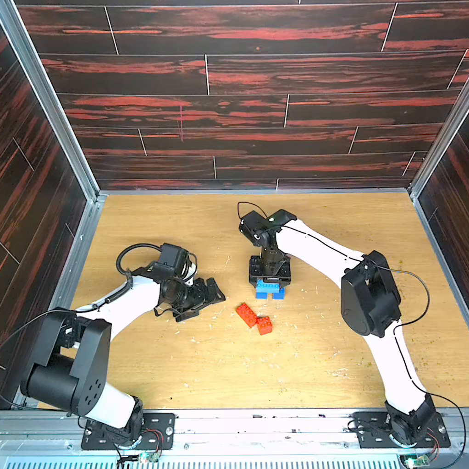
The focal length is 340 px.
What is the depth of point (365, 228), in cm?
112.2
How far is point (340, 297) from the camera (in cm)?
58.9
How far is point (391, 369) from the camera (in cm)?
61.6
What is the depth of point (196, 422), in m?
0.783
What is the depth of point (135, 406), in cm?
65.8
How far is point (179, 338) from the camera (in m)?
0.896
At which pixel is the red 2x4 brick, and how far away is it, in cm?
(248, 317), 91.0 cm
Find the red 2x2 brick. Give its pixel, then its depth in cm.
(265, 325), 87.4 cm
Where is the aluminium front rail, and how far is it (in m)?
(303, 438), 0.748 m
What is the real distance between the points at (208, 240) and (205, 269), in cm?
10.5
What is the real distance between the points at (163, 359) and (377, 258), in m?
0.591
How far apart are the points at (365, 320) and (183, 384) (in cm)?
49.2
